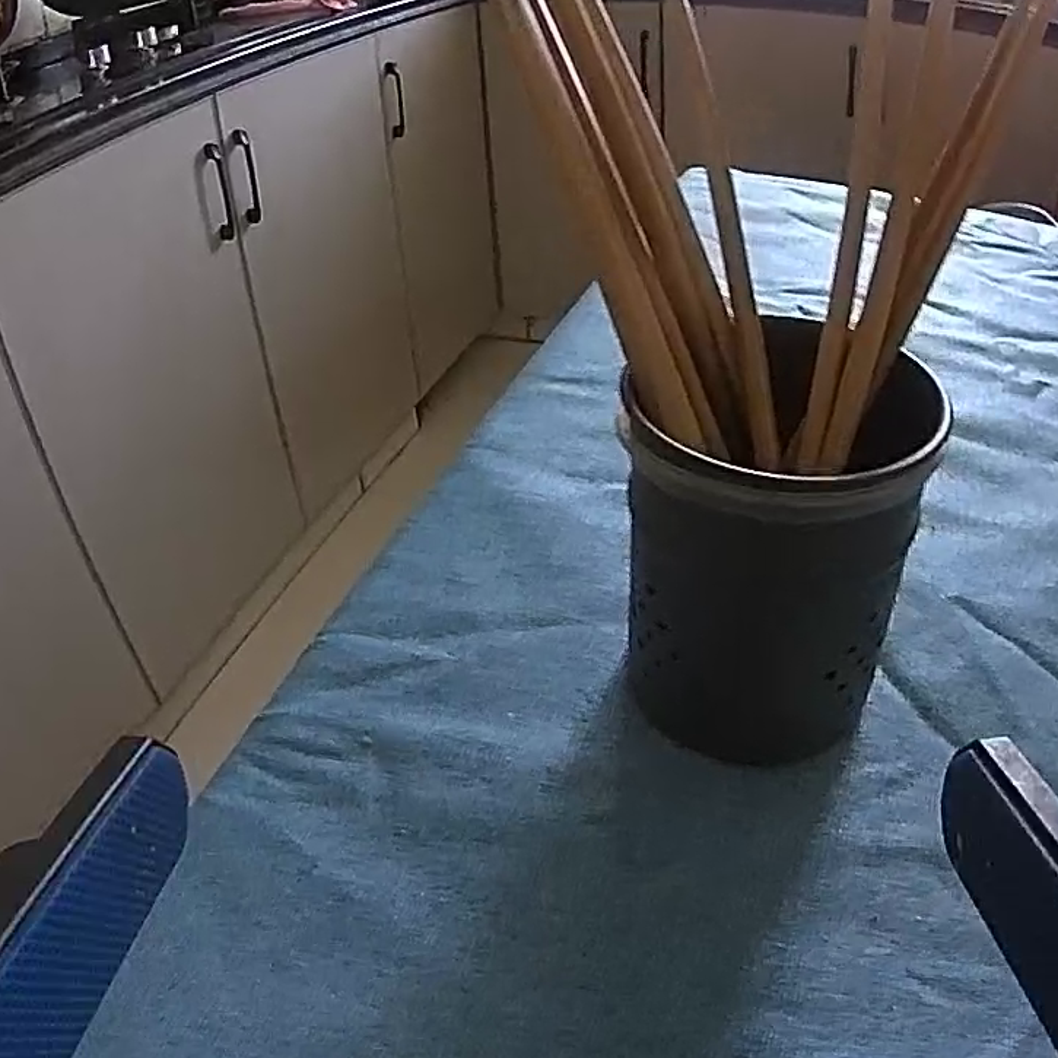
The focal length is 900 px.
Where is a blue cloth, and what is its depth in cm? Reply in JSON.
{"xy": [514, 1045], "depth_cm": 17.4}
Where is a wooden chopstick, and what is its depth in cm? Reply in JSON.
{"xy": [765, 394], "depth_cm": 22.7}
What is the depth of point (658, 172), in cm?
20.8
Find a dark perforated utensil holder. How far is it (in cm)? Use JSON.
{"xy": [765, 585], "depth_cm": 19.8}
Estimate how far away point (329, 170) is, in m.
1.209
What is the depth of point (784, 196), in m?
0.598
